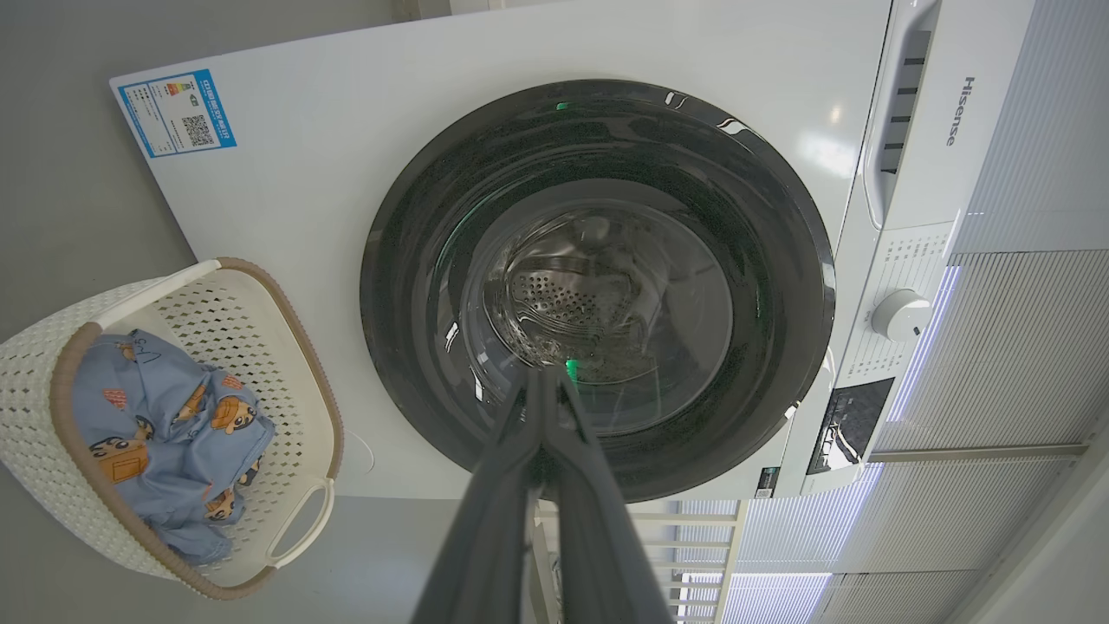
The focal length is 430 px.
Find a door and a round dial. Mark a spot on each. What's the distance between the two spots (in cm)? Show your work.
Door: pixel (416, 261), depth ~ 38.2 cm
Round dial: pixel (901, 314), depth ~ 40.7 cm
Gap in the image plane ~ 46.4 cm
Depth gap = 40.7 - 38.2 = 2.5 cm
Total distance = sqrt(gap in the image plane**2 + depth gap**2) = sqrt(46.4**2 + 2.5**2) = 46.5 cm
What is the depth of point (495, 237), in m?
0.394
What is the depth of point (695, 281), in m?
0.430
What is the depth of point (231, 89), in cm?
34.6
